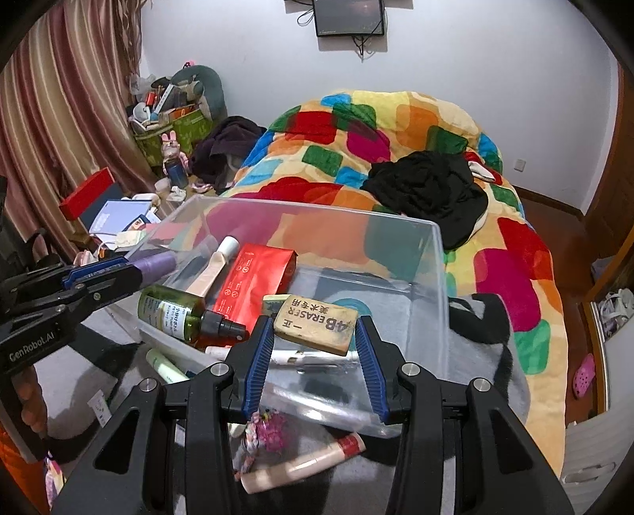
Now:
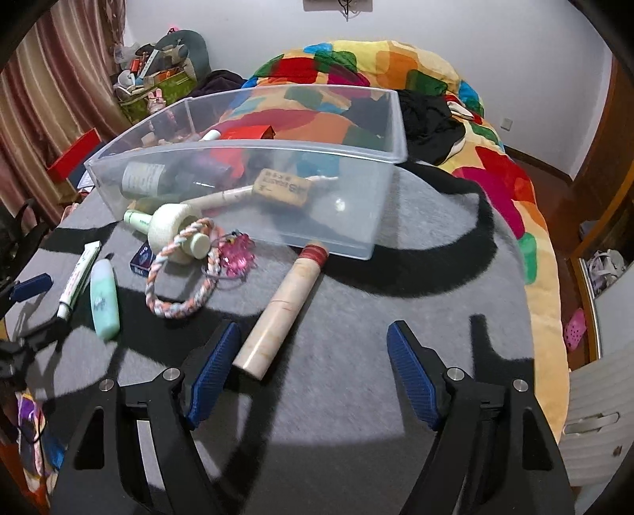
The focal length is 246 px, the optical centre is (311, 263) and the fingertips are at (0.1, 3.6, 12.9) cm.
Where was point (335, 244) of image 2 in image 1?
[369, 425]
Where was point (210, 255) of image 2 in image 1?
[247, 432]
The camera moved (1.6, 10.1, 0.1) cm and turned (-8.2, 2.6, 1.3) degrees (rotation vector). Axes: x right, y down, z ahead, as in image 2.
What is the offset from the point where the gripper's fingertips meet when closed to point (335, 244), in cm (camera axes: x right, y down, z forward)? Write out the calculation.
Match in image 1: (369, 425)
Lens distortion: too large to triangulate
Depth by eye ≈ 14.5 cm
Right of the camera = (x - centre x) · depth / focal length = (335 - 311) · 14.5 / 246 = 1.4 cm
Down from the camera = (y - centre y) · depth / focal length = (244 - 263) · 14.5 / 246 = -1.1 cm
From the fingertips = (right, down, depth) - fingertips = (1.4, -1.1, 14.5) - (0.1, 3.6, 12.9) = (1.3, -4.7, 1.6) cm
Between the fingers? no
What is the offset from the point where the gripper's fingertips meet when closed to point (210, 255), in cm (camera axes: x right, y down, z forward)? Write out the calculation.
Match in image 1: (247, 432)
Lens distortion: too large to triangulate
Depth by eye ≈ 14.6 cm
Right of the camera ≈ -6.4 cm
Down from the camera ≈ -0.5 cm
From the fingertips = (right, down, depth) - fingertips = (-6.4, -0.5, 14.6) - (0.1, 3.6, 12.9) = (-6.5, -4.1, 1.7) cm
Between the fingers? no
